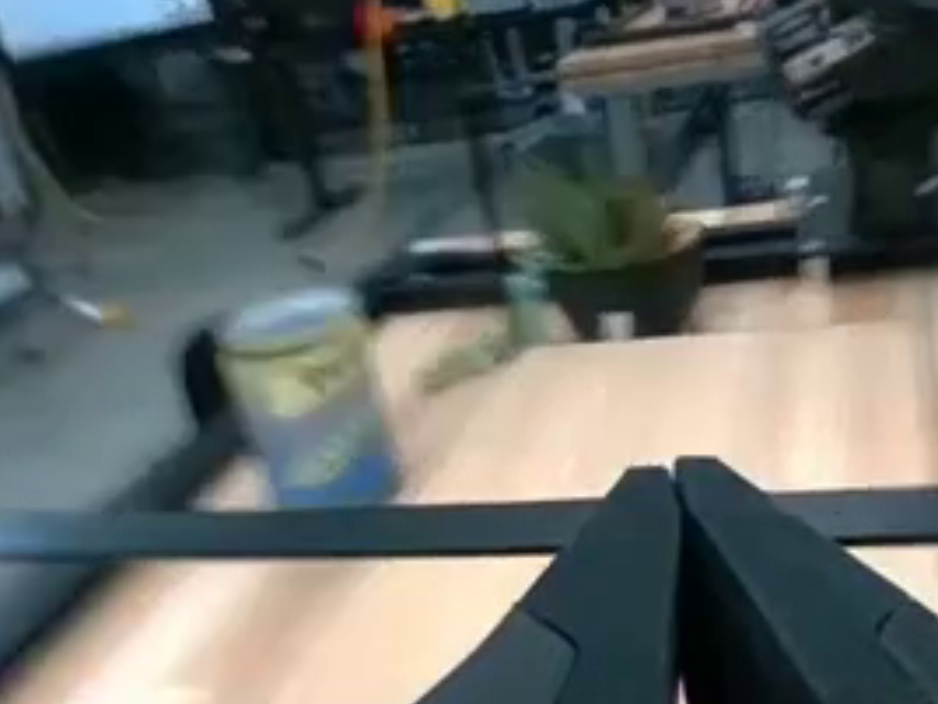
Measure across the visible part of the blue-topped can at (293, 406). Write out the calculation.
Real size ≈ 6.4 cm
Edges: (243, 417), (376, 389)
Size in the image = sqrt((376 - 243)^2 + (417 - 389)^2) = 136 px
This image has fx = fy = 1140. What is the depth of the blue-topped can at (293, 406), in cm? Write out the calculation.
Distance from the camera = focal length * real size / size in the image = 1140 * 6.4 / 136 = 53.6 cm
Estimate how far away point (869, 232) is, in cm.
73.0
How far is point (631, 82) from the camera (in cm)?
215.0
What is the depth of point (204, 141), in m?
4.412
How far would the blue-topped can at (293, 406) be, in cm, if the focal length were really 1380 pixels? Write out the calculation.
Distance from the camera = focal length * real size / size in the image = 1380 * 6.4 / 136 = 64.9 cm
